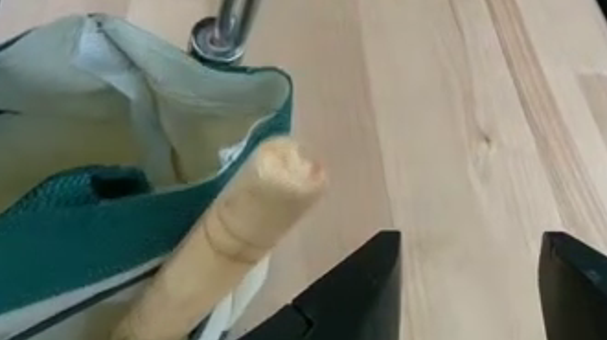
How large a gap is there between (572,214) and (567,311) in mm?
254

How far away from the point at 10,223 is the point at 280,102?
0.219ft

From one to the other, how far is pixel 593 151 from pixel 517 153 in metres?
0.05

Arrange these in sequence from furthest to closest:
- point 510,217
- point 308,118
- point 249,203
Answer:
point 308,118
point 510,217
point 249,203

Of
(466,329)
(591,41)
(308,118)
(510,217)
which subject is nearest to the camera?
(466,329)

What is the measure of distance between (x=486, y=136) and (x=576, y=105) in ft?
0.24

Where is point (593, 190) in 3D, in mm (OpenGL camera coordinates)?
(168, -12, -323)

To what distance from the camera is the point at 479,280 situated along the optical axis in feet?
0.95

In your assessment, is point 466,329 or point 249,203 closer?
point 249,203

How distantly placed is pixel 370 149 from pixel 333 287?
0.26m

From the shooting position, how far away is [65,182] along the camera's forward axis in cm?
14.0

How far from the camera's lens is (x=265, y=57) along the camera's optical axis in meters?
0.37

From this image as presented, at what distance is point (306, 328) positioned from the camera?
69 millimetres

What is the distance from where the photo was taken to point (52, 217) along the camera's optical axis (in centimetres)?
14.0

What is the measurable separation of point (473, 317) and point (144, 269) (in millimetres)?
182

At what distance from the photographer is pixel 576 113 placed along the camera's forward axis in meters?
0.36

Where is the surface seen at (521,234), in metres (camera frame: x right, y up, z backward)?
(0.117, -0.035, -0.306)

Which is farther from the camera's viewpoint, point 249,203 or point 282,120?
point 282,120

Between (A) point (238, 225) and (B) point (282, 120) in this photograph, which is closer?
(A) point (238, 225)

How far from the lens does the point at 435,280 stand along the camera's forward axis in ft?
0.95

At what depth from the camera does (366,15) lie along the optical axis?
0.40 meters

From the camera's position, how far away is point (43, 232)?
0.460 feet

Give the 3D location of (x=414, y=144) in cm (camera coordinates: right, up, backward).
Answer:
(6.4, 1.5, -33.7)
